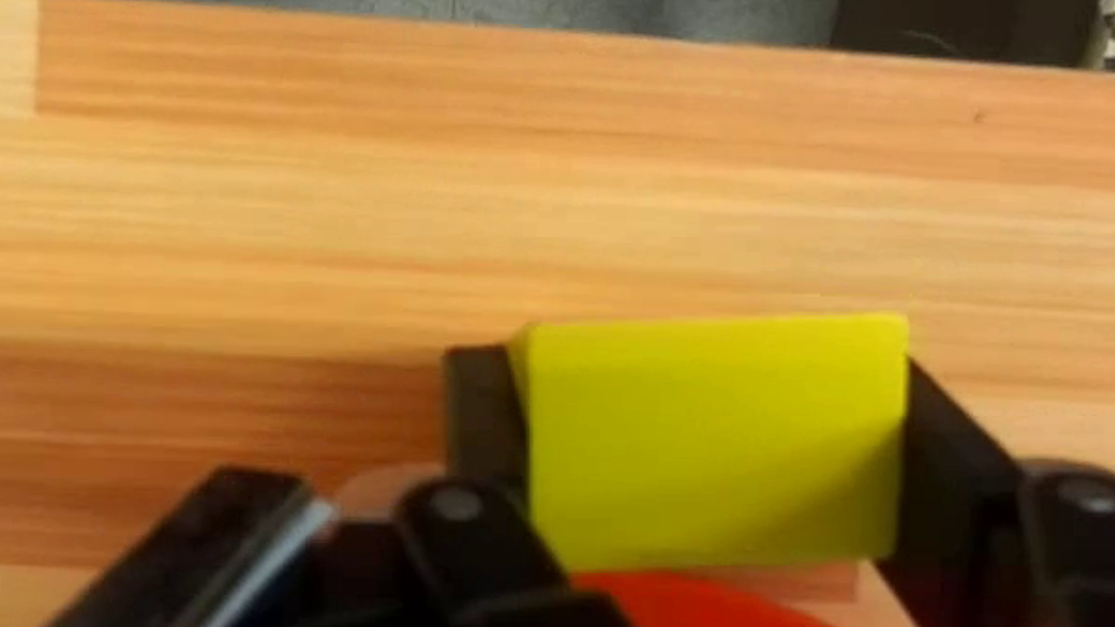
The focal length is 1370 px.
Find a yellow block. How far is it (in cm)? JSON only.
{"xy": [716, 443], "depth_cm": 15.0}
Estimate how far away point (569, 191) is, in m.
0.191
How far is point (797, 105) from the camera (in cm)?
19.2
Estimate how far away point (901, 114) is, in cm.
19.3
